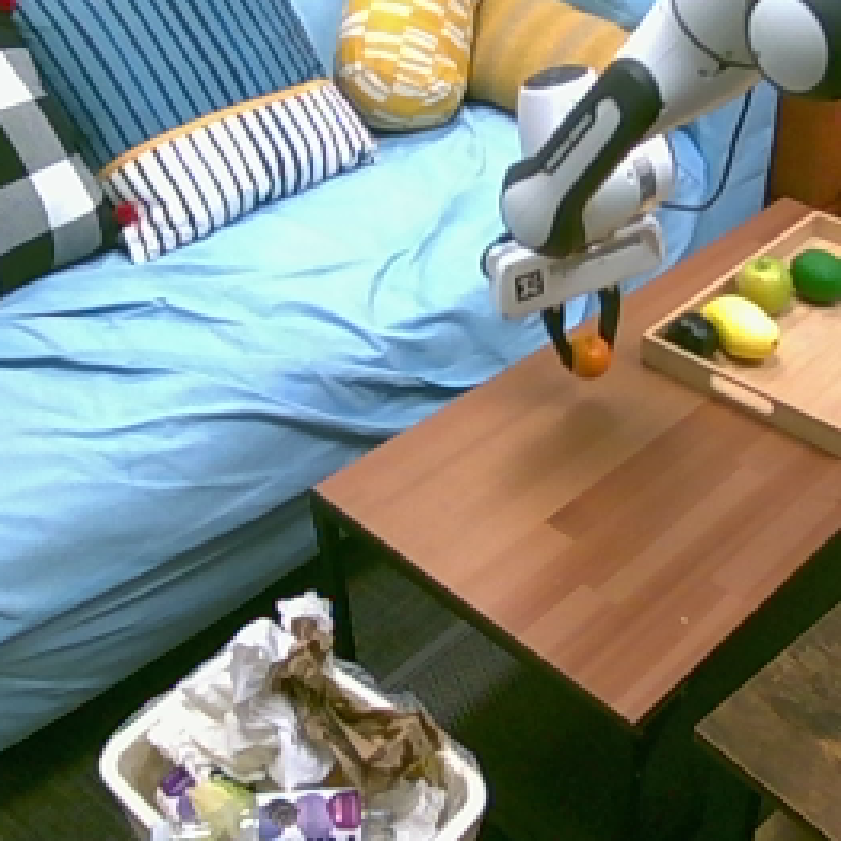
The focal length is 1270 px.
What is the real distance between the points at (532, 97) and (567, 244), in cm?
16.7
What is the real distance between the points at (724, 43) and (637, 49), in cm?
7.6
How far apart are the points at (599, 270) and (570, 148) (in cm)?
28.6
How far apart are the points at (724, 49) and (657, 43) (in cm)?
6.0
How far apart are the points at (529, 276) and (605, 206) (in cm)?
19.4
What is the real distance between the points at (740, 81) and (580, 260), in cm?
37.7
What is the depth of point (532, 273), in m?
1.342
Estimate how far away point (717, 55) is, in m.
1.000
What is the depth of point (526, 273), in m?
1.338
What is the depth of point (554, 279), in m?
1.354
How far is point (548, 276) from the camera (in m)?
1.349
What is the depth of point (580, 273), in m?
1.364
